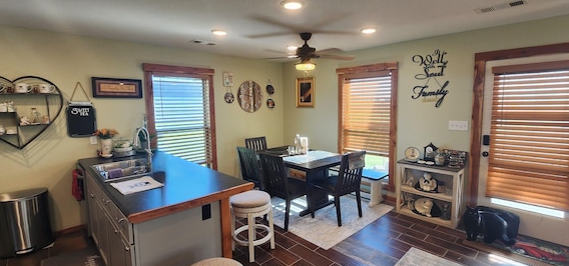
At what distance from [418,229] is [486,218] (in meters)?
0.72

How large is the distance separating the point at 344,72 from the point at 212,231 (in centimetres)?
331

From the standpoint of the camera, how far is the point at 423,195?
3.56 m

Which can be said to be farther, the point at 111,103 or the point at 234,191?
the point at 111,103

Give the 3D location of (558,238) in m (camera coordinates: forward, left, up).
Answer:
(2.80, -2.85, -1.10)

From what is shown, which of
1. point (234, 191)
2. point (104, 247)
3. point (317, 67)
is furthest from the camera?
point (317, 67)

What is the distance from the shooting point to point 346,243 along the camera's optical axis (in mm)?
3002

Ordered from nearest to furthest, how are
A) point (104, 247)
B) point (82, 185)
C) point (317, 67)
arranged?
point (104, 247) → point (82, 185) → point (317, 67)

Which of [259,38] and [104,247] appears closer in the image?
[104,247]

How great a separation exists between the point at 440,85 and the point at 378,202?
6.11 feet

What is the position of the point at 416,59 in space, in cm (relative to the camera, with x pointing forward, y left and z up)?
(369, -179, 100)

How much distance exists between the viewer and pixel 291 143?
18.4 ft

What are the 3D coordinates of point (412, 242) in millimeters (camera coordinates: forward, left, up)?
(2994, -1398, -1196)

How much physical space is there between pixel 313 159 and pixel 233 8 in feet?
7.00

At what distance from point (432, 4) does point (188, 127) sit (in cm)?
356

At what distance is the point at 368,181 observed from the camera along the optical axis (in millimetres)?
4320

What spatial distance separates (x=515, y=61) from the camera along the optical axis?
291 cm

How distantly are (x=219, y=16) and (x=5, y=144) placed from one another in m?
2.63

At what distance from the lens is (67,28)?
9.96 feet

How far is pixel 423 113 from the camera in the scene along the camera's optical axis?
3711mm

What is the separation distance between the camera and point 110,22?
110 inches

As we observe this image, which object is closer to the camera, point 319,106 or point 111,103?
point 111,103

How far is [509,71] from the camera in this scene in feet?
9.69
